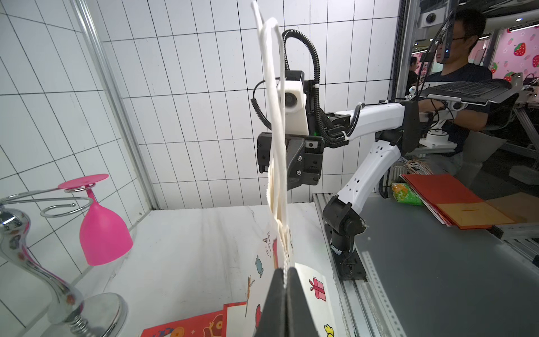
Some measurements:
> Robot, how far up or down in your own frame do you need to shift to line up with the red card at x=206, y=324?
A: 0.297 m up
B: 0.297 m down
B: 0.297 m down
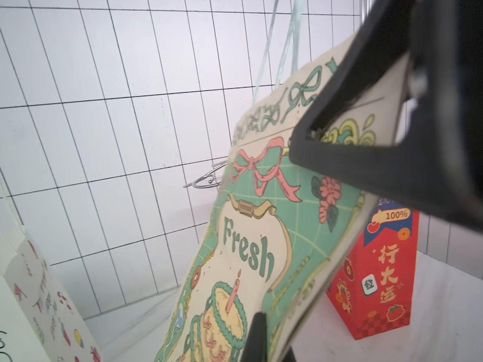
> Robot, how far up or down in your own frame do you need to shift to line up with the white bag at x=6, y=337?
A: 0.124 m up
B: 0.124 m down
B: 0.124 m down
